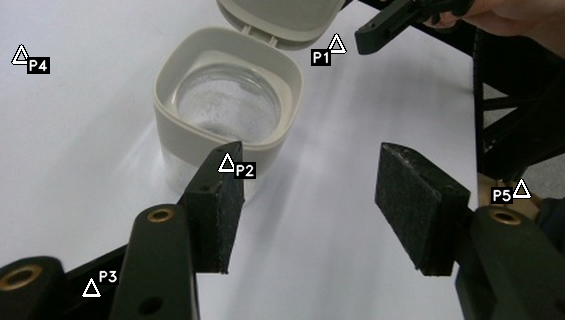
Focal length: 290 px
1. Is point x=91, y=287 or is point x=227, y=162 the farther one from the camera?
The farther one is point x=227, y=162.
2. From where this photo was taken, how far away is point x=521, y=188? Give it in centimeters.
Estimated at 38.0 cm.
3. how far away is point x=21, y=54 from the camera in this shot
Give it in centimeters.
The camera is 23.9 cm from point x=21, y=54.
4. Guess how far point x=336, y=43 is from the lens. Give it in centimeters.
The camera is 34.8 cm from point x=336, y=43.
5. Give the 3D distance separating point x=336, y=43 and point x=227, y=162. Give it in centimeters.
It's about 30.7 cm.
